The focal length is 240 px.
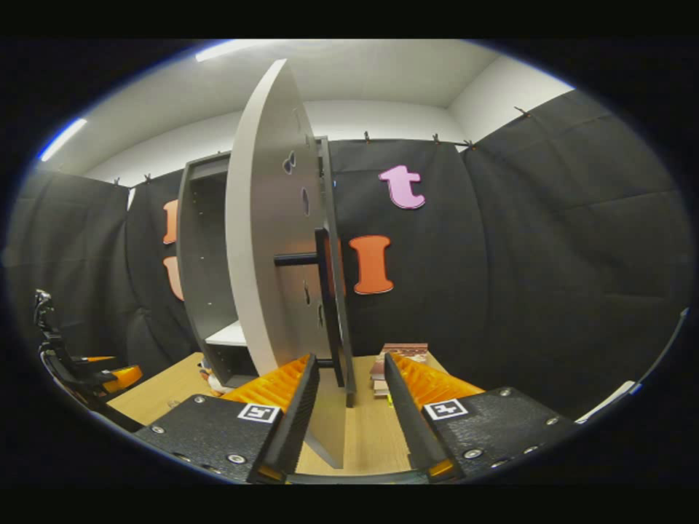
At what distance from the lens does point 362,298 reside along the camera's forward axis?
106.8 centimetres

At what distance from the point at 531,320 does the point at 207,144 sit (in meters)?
2.60

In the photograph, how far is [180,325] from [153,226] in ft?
2.30

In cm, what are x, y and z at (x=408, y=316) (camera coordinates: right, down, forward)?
(28.7, 29.5, 105.9)

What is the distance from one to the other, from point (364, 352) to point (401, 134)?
190.9 cm

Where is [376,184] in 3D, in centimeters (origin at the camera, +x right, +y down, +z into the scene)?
(13.7, -43.9, 108.7)

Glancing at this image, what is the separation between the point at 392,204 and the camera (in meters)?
1.08

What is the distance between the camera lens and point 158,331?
1.02 meters

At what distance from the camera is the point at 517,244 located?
0.90 metres

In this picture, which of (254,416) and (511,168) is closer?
(254,416)

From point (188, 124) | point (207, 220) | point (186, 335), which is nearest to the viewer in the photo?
point (207, 220)

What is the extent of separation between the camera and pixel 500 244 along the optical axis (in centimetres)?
98.5

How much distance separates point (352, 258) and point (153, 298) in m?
1.24

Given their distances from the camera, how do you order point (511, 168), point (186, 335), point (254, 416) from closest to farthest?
point (254, 416) → point (511, 168) → point (186, 335)

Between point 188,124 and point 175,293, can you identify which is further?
point 188,124

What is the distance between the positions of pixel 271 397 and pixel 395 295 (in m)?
1.01

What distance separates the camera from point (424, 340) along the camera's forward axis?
1.05 meters

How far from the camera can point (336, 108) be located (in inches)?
65.83

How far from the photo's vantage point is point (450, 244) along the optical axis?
1.07 metres

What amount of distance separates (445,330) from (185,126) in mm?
2839

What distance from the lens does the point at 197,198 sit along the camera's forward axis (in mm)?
581

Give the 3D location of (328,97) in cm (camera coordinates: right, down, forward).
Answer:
(-19.4, -179.2, 167.5)

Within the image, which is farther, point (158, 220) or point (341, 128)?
point (341, 128)
